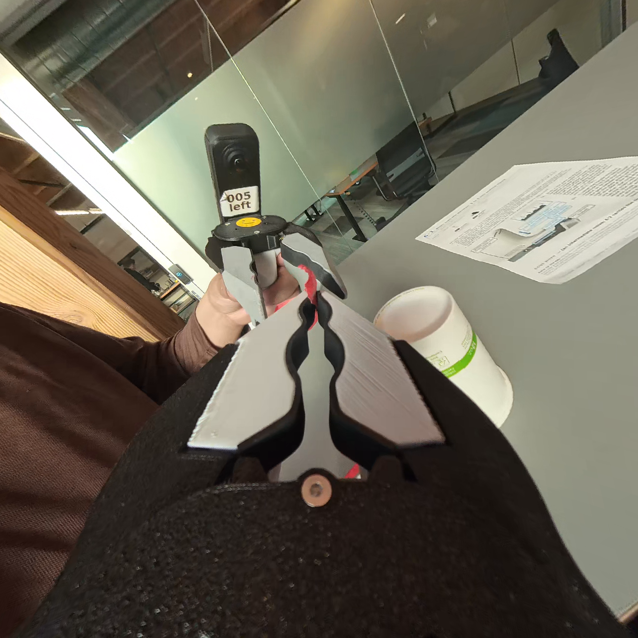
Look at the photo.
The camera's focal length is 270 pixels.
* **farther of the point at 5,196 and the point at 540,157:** the point at 5,196
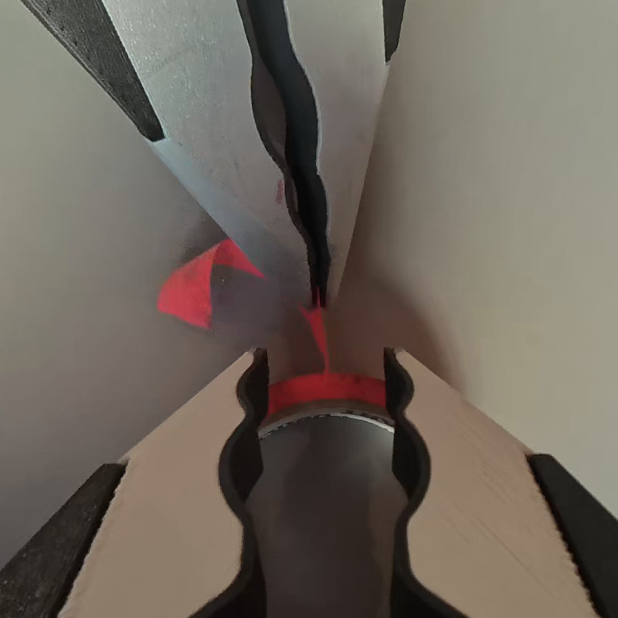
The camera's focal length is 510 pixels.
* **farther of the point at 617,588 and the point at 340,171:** the point at 340,171
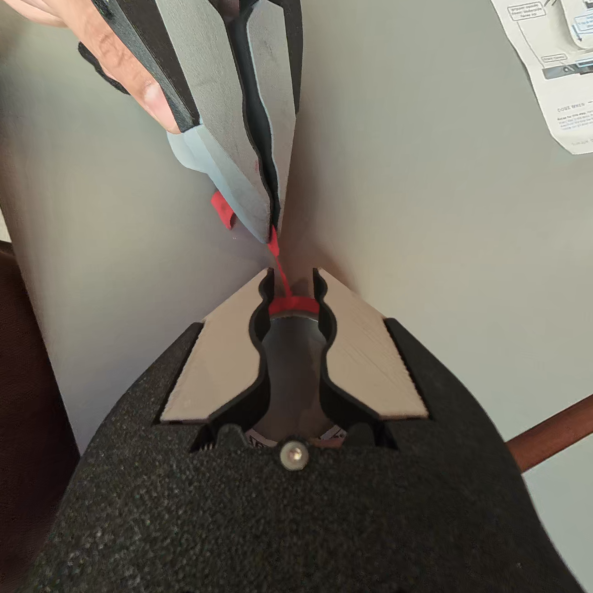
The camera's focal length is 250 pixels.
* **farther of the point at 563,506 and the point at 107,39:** the point at 563,506
